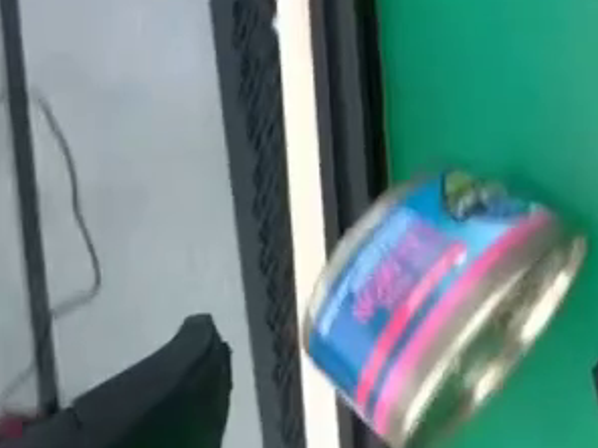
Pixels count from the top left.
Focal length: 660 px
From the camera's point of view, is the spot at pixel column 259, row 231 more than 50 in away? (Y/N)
N.
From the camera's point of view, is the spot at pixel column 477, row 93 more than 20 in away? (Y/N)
N.
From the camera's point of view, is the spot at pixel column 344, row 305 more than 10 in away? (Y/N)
N.
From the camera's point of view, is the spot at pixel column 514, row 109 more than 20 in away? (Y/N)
N.
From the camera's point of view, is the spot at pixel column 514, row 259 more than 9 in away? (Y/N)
N.
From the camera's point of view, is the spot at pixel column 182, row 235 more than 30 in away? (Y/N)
Y.
